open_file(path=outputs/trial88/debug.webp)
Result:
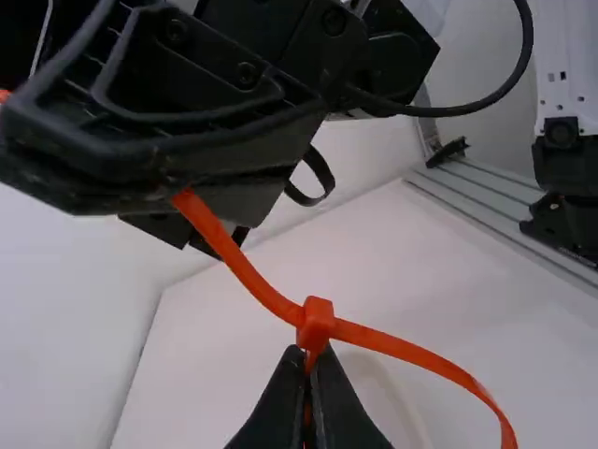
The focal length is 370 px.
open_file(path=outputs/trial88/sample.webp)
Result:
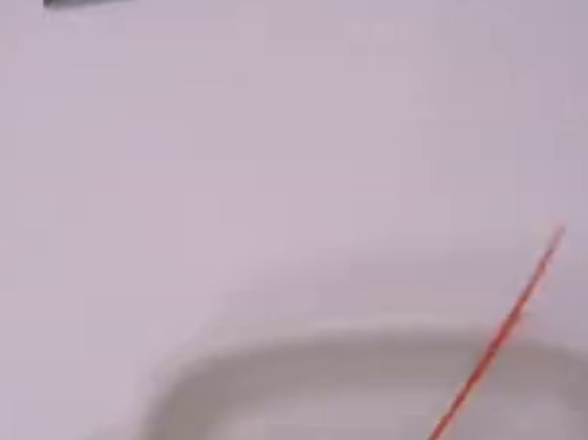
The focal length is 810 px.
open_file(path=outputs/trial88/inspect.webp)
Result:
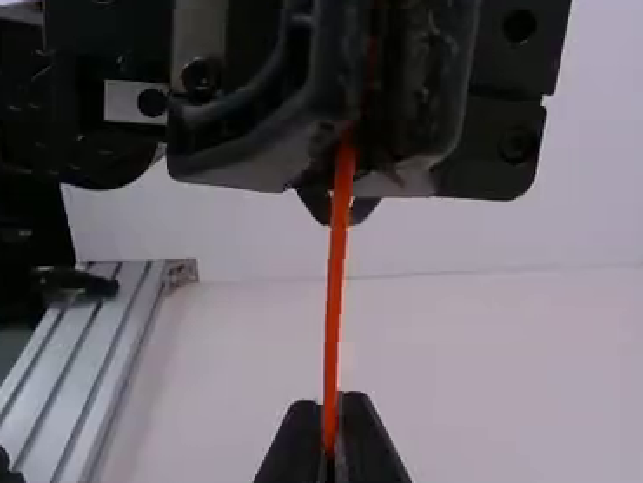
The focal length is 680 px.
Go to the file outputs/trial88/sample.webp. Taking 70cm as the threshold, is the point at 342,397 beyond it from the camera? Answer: no
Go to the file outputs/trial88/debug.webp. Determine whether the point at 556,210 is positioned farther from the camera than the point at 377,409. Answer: yes
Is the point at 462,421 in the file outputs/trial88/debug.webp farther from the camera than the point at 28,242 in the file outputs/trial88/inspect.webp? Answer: no
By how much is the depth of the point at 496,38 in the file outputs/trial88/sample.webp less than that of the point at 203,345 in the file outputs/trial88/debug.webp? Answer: 23.9cm
